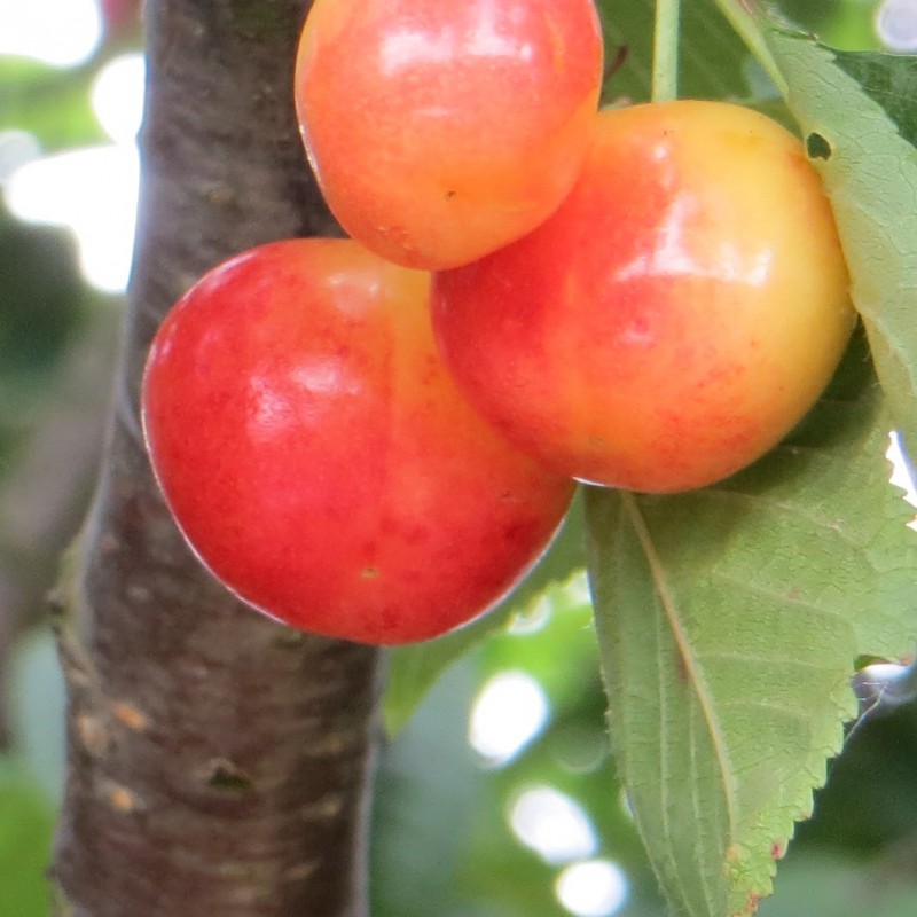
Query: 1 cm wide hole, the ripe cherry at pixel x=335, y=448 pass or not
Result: no
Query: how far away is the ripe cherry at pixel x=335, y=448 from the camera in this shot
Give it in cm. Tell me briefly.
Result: The camera sees the ripe cherry at pixel x=335, y=448 at a depth of 10.1 cm.
